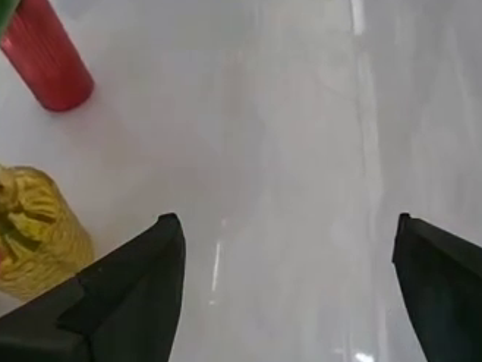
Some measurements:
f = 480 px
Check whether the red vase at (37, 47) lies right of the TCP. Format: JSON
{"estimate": false}
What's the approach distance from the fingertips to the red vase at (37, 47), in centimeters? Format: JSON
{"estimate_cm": 31}
